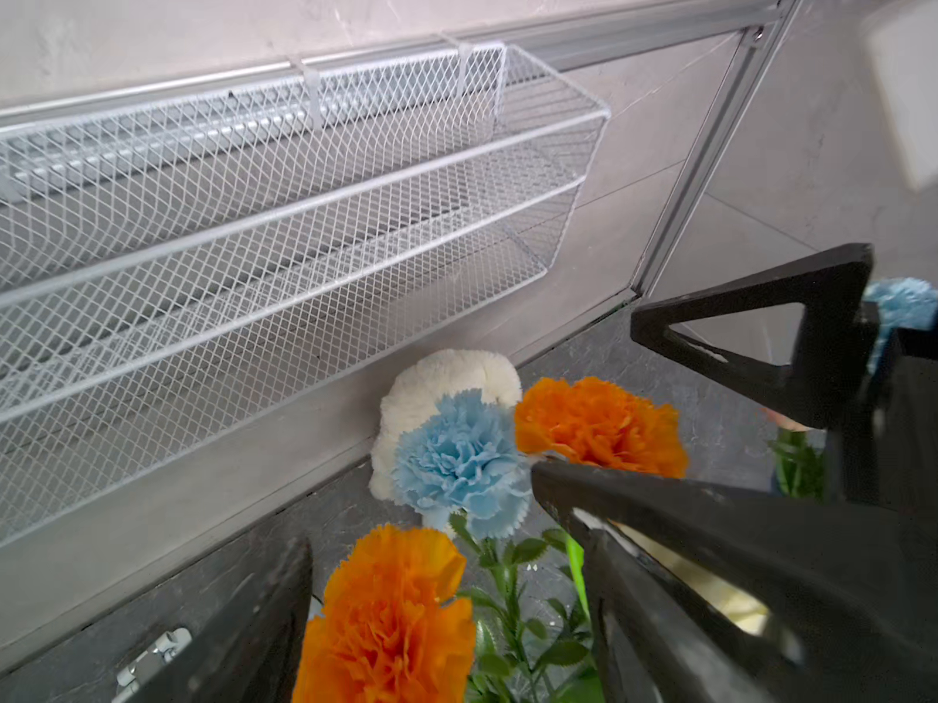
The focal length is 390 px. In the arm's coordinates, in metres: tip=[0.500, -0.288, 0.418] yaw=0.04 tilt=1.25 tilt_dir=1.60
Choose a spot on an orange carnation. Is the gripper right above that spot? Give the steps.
Orange carnation: pixel (391, 642)
Spot straight below the gripper: (445, 606)
Error right in the picture ≈ -0.016 m
Error up in the picture ≈ -0.009 m
Picture right, in the arm's axes = (cos(yaw), sin(yaw)) = (cos(0.04), sin(0.04)) = (0.999, 0.040)
Picture up, in the arm's axes = (-sin(yaw), cos(yaw)) = (-0.040, 0.999)
Move = error right · picture right + error up · picture up = -0.016 · (0.999, 0.040) + (-0.009) · (-0.040, 0.999) = (-0.016, -0.010) m
Target = tip + move = (0.500, -0.288) + (-0.016, -0.010) = (0.484, -0.298) m
Length of the move = √((-0.016)² + (-0.010)²) = 0.019 m
Lined up (within 0.02 m)? 0.019 < 0.02, so yes
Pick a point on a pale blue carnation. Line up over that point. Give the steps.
Pale blue carnation: pixel (461, 462)
Spot straight below the gripper: (445, 606)
Error right in the picture ≈ 0.007 m
Error up in the picture ≈ 0.049 m
Picture right, in the arm's axes = (cos(yaw), sin(yaw)) = (cos(0.04), sin(0.04)) = (0.999, 0.040)
Picture up, in the arm's axes = (-sin(yaw), cos(yaw)) = (-0.040, 0.999)
Move = error right · picture right + error up · picture up = 0.007 · (0.999, 0.040) + 0.049 · (-0.040, 0.999) = (0.005, 0.049) m
Target = tip + move = (0.500, -0.288) + (0.005, 0.049) = (0.505, -0.239) m
Length of the move = √(0.005² + 0.049²) = 0.049 m
Lined up before moving (within 0.02 m)? 0.049 ≥ 0.02, so no
